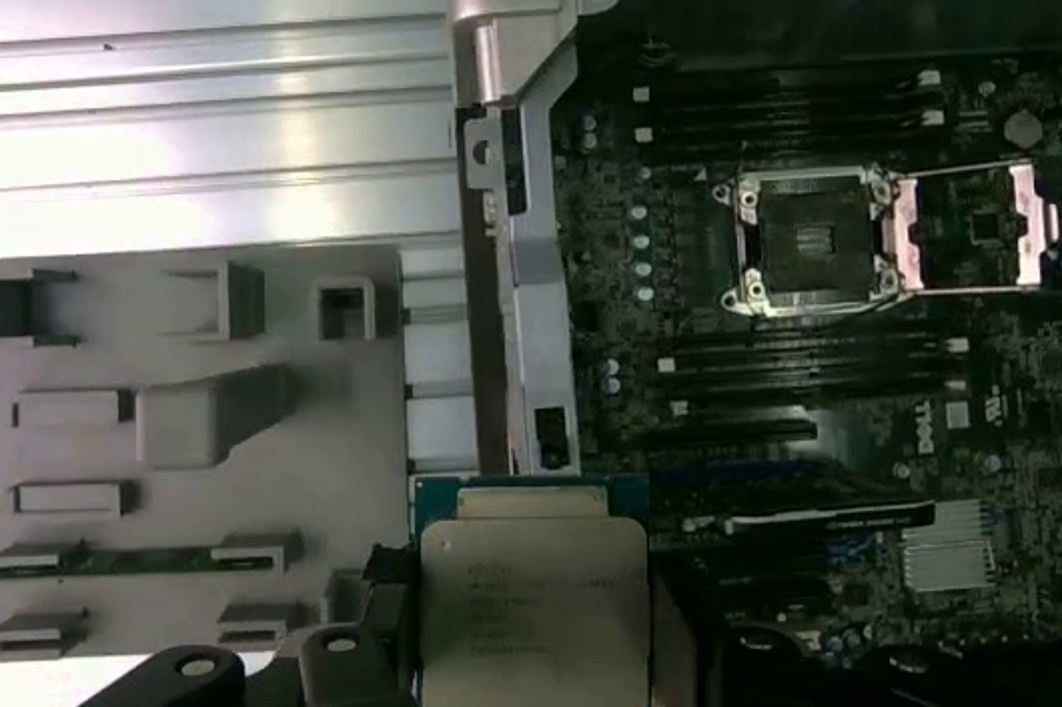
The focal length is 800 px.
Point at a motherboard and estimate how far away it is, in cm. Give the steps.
Position in the image: (830, 319)
Opposite edges: (806, 68), (858, 657)
Size in the image = √((858 - 806)² + (657 - 68)²) = 591 px
Real size ≈ 30.4 cm
Distance from the camera = focal length · real size / size in the image = 800 · 30.4 / 591 = 41.2 cm
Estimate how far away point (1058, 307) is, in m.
0.411
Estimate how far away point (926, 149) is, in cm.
41.3
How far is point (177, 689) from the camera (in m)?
0.094
